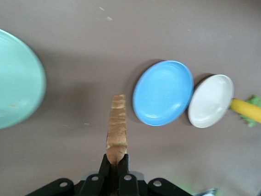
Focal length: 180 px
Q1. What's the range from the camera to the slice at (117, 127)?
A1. 169 mm

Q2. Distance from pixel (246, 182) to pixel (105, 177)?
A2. 1261 mm

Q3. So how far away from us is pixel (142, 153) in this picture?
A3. 591 mm

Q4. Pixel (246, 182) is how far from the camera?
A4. 1065 mm

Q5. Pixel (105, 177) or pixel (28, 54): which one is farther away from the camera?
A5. pixel (28, 54)

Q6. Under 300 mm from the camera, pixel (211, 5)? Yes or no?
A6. no

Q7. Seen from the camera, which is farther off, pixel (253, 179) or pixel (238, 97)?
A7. pixel (253, 179)

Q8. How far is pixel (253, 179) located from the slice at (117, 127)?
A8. 1268 mm

